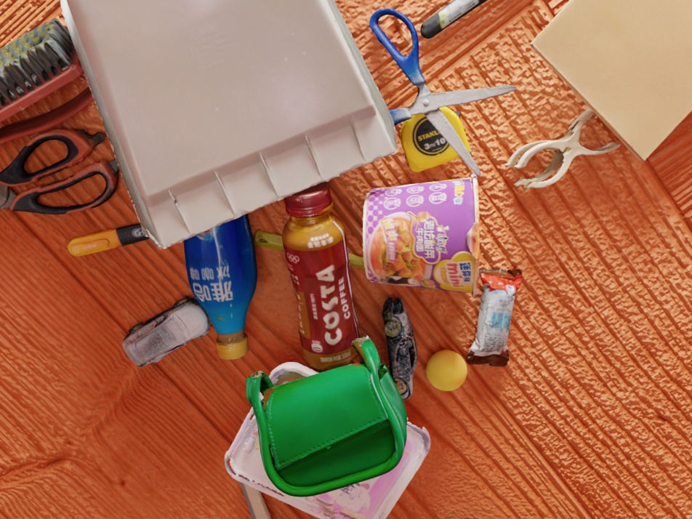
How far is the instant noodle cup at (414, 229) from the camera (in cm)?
59.4
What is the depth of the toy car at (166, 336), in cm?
65.0
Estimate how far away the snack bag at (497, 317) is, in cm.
65.5
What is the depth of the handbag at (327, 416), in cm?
59.8
